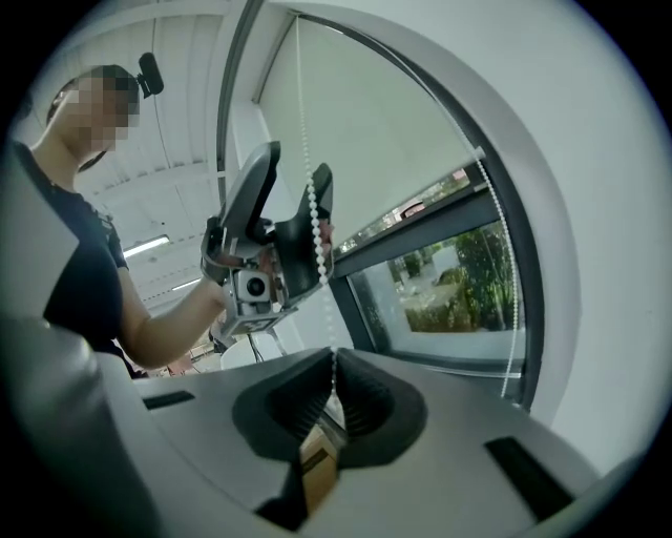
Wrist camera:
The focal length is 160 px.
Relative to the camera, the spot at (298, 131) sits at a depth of 60 centimeters.
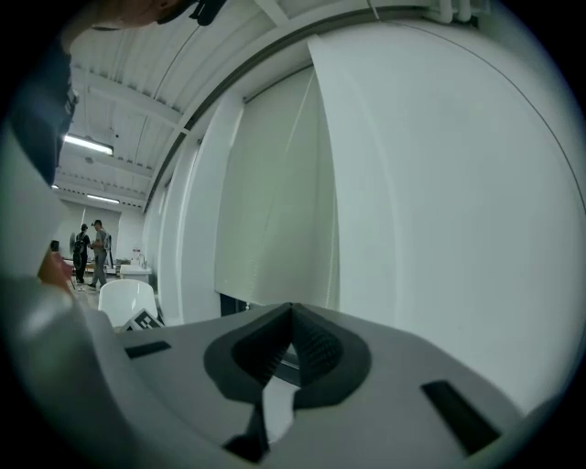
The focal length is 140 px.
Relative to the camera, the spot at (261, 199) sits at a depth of 66 centimeters.
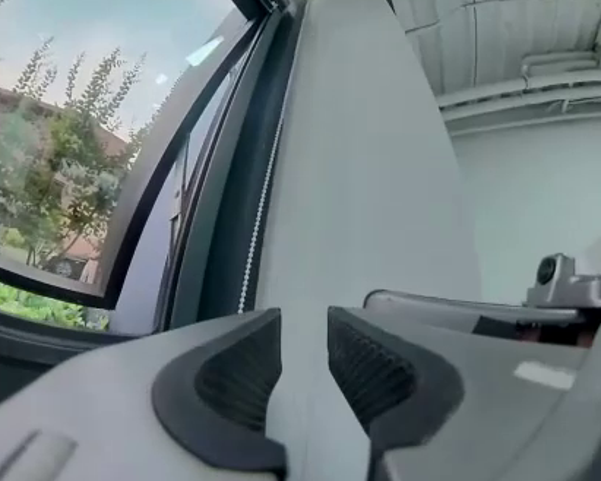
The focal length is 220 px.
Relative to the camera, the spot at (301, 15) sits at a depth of 44 centimeters.
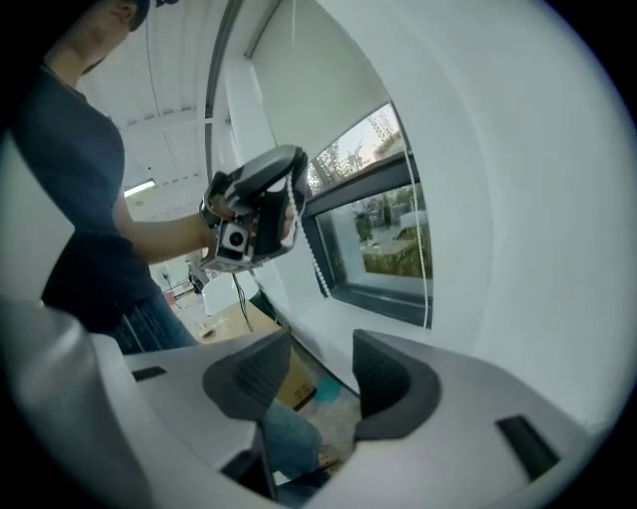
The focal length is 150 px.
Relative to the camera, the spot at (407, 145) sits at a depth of 36 centimeters.
